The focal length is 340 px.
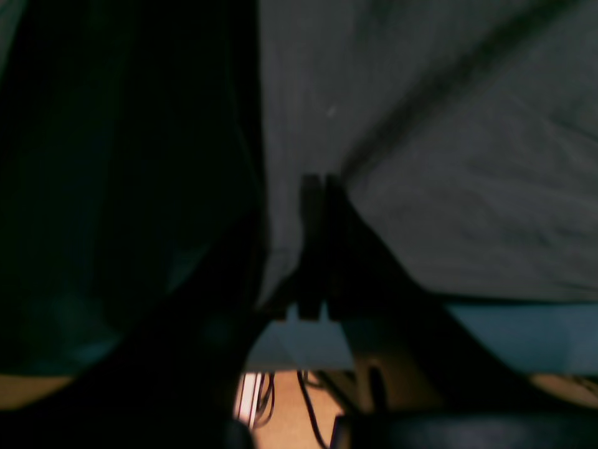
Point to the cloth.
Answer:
[494,155]

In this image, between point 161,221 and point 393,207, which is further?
point 393,207

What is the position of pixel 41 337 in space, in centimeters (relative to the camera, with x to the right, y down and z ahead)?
(-8.5, 3.7, 11.2)

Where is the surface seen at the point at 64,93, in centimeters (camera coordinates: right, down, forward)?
(-7.7, -4.3, 11.2)

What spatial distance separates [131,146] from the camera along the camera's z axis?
0.385ft

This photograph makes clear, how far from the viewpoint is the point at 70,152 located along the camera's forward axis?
0.113 m

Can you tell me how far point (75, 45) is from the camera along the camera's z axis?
112mm

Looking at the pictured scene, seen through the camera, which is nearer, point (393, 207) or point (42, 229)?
point (42, 229)

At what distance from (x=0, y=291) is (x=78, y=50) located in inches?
3.21

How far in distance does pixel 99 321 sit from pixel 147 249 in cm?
2.9

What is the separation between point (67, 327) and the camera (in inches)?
4.50

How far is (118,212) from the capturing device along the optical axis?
0.118 metres

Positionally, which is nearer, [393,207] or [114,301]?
[114,301]

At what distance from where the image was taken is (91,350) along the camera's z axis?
0.117 meters

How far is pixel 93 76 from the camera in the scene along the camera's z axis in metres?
0.114

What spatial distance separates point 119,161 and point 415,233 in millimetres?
126

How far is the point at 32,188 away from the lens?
110 mm

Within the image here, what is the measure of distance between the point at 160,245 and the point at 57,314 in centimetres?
3.9
